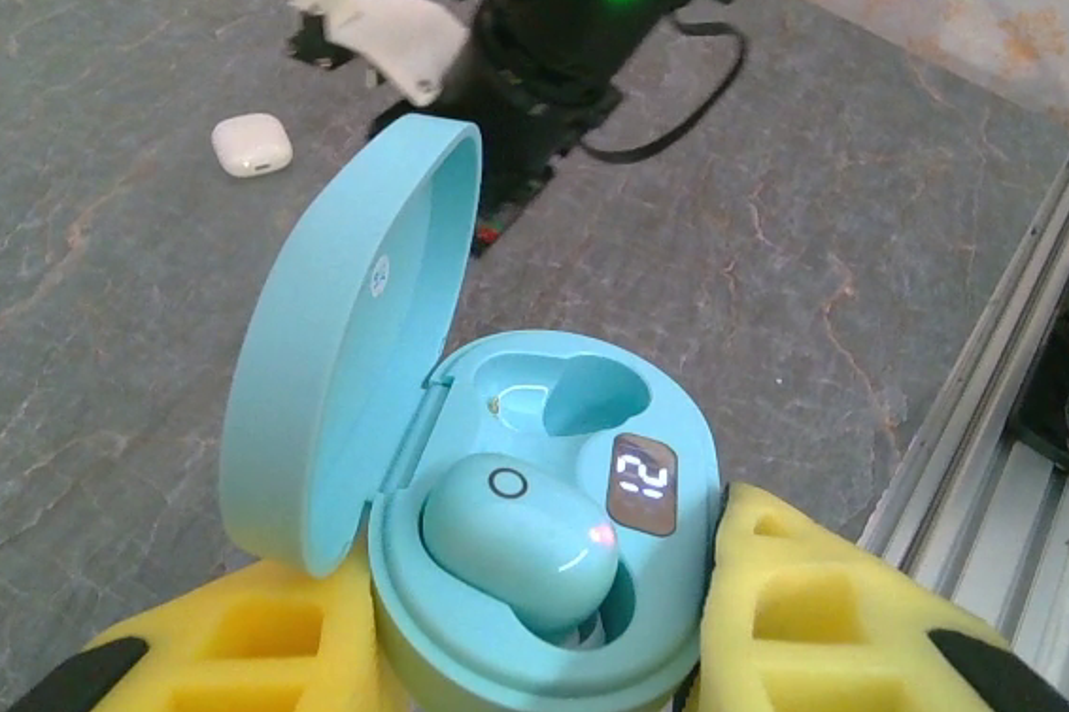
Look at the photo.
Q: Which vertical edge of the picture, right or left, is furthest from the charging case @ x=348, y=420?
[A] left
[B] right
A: B
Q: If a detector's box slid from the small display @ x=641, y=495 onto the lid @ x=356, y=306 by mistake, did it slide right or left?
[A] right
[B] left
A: B
